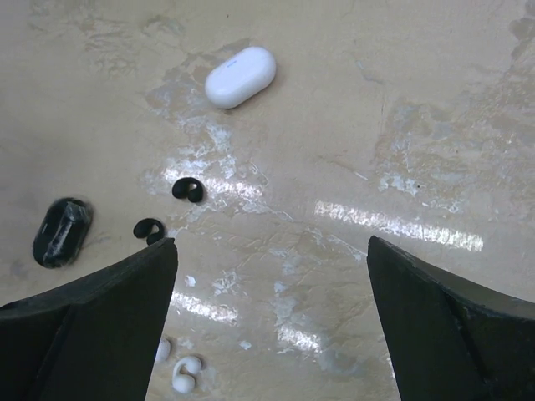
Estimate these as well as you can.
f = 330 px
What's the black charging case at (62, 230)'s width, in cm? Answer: 3.8cm
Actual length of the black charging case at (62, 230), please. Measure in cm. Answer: 6.6cm
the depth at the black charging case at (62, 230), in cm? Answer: 28.7cm
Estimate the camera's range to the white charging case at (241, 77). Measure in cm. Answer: 27.7cm
